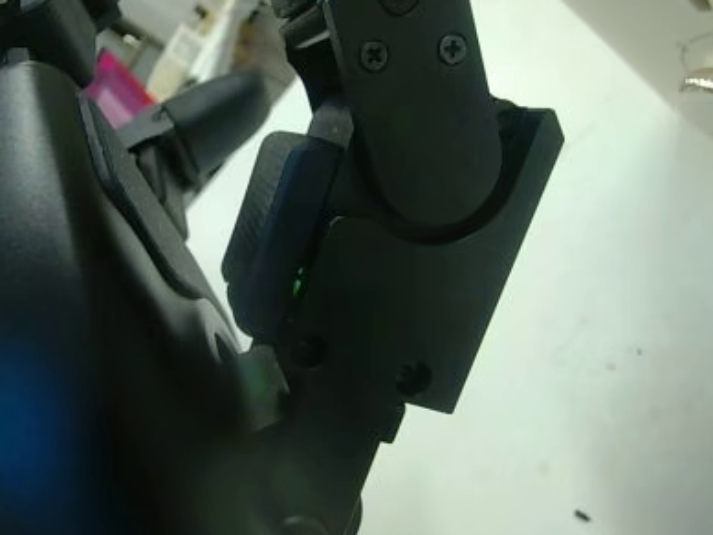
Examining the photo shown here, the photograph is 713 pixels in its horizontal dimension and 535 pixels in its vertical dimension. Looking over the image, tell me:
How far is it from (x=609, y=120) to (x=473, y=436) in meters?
0.136

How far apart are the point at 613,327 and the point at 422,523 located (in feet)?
0.323

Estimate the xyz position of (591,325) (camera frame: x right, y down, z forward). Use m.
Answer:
(0.077, 0.018, 0.204)

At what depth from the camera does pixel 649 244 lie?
200 mm

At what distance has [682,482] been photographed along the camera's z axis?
0.164 metres

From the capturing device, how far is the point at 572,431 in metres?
0.193

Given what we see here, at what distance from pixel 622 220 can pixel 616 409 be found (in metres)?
0.066

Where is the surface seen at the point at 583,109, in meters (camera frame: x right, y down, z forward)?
(0.095, -0.068, 0.249)

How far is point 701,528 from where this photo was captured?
0.512 ft

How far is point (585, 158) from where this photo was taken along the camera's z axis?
0.237 meters

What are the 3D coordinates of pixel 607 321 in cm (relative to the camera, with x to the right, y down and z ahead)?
(8.0, 1.7, 20.0)

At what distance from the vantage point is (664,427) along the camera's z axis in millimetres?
174

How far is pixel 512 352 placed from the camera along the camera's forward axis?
0.224 meters

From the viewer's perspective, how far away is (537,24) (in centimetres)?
30.0

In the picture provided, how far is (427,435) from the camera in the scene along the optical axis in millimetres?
238
